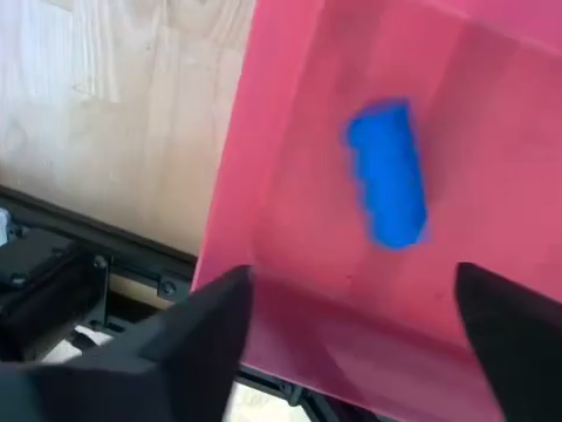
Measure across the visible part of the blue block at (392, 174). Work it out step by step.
Actual size: about 3.0 cm
Endpoints: (357, 181), (419, 169)
Apparent size = sqrt((419 - 357)^2 + (181 - 169)^2) = 63 px
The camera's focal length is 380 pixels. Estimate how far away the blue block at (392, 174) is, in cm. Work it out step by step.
Distance from the camera = focal length * actual size / apparent size = 380 * 3.0 / 63 = 18.1 cm
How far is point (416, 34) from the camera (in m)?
0.177
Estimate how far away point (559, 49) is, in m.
0.171
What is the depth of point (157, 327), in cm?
6.7
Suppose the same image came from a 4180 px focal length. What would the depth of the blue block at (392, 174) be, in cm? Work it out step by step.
Distance from the camera = focal length * actual size / apparent size = 4180 * 3.0 / 63 = 199.0 cm
